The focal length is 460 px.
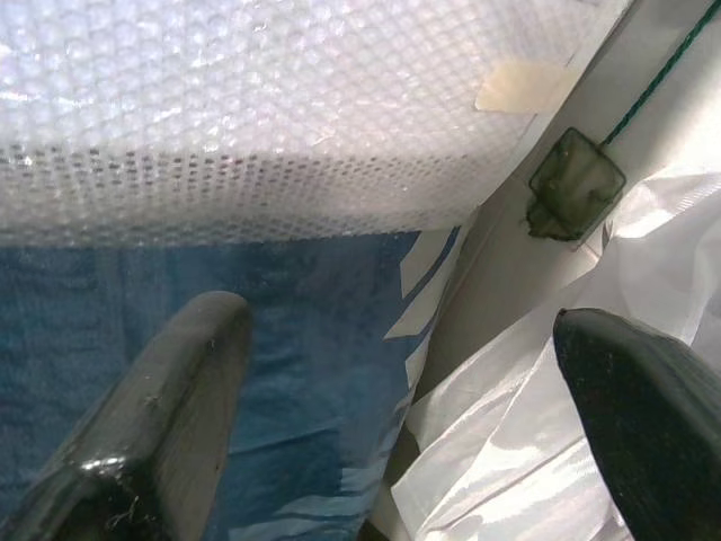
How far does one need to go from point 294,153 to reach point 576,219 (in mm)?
311

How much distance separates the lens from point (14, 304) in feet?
0.81

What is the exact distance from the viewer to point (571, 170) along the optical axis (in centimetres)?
43.4

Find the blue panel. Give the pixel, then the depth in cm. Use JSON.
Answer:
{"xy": [295, 349], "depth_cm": 35.7}

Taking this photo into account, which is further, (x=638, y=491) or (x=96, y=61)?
(x=96, y=61)

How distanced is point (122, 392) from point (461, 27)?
9.14 inches

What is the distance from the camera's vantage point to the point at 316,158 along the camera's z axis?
24.8 centimetres

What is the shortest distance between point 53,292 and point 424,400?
435 millimetres

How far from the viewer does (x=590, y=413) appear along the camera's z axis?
0.283ft

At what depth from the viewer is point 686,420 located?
2.42 inches

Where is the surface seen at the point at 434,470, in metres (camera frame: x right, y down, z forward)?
(0.076, 0.220, 0.509)

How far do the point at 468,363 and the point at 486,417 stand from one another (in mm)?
77

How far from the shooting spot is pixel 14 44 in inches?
6.44

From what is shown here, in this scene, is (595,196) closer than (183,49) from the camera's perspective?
No

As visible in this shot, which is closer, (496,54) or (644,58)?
(496,54)

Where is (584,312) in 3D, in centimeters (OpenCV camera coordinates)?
(4.6, 0.9, 9.6)

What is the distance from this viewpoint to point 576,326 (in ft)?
0.31

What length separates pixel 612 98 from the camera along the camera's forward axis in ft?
1.29
